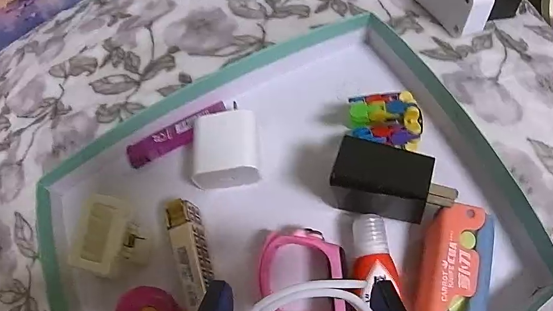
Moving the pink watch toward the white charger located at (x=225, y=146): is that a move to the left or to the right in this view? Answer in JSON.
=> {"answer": "left"}
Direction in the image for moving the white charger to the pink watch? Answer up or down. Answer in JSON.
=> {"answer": "down"}
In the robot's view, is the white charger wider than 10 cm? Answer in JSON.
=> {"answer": false}
